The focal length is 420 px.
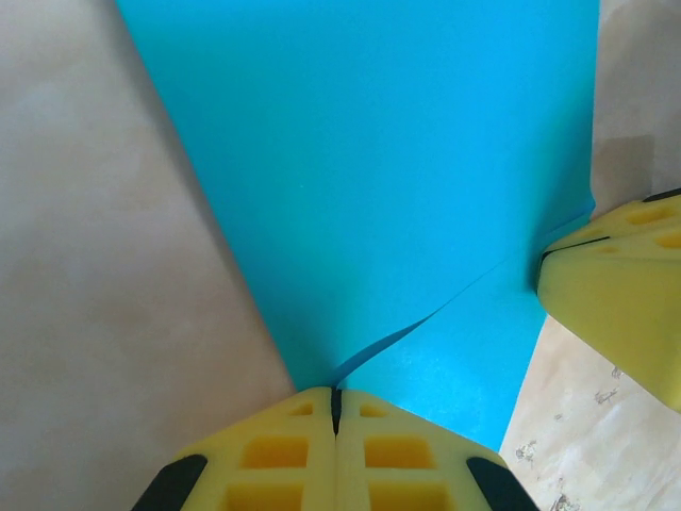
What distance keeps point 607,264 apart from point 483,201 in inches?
1.19

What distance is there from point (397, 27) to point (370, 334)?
0.205ft

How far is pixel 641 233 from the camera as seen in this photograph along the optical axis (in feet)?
0.320

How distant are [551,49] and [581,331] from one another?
0.221 feet

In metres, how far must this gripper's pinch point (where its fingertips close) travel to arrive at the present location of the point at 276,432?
0.025

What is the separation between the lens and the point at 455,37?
0.084 metres

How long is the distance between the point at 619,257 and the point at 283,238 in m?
0.074

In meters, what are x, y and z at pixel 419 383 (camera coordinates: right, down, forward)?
(0.021, 0.031, 0.104)

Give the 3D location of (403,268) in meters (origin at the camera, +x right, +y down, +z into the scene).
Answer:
(0.016, 0.002, 0.093)

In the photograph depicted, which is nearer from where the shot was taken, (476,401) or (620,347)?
(620,347)

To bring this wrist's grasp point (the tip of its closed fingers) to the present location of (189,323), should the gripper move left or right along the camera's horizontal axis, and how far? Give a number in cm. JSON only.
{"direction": "left", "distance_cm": 2.7}

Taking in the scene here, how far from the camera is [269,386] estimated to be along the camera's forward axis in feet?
0.288

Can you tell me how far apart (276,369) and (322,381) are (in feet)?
0.037

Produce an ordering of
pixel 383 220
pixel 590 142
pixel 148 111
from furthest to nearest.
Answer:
1. pixel 590 142
2. pixel 383 220
3. pixel 148 111

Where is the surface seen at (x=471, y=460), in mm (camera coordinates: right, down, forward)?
(21, 30, 63)

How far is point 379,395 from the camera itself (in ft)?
0.326

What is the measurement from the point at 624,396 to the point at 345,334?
12.3 cm

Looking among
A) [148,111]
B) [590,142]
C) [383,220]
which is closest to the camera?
[148,111]

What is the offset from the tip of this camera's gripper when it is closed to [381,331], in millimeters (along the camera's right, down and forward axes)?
(10, -18, 1)

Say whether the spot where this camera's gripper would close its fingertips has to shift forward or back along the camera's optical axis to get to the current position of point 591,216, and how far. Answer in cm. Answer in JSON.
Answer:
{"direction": "forward", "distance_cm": 2.5}

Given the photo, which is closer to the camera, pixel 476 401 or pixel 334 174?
pixel 334 174

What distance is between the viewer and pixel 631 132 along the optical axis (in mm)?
117

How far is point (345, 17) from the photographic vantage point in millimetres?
73

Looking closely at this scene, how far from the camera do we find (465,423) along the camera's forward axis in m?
0.114

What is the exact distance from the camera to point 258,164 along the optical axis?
2.92 inches

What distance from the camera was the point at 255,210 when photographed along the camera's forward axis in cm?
7.6
